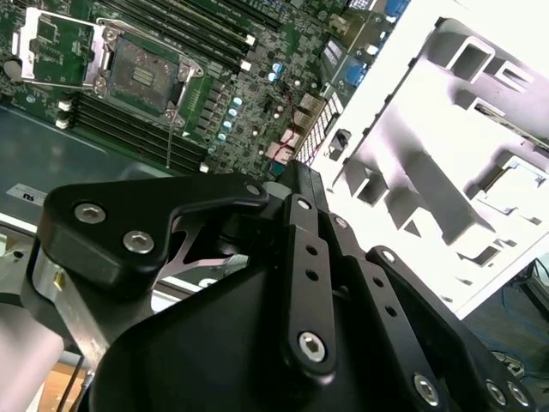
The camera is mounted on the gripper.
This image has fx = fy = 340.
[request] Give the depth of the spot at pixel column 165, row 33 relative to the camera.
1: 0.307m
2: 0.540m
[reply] 1
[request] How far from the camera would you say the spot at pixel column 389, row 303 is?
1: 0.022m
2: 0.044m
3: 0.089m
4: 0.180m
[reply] 3
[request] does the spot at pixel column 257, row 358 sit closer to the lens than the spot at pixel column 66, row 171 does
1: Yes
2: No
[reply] 1
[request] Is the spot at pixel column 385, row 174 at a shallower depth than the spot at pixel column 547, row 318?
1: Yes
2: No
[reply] 1
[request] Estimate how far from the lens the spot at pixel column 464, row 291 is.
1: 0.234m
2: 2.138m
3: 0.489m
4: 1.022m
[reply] 3
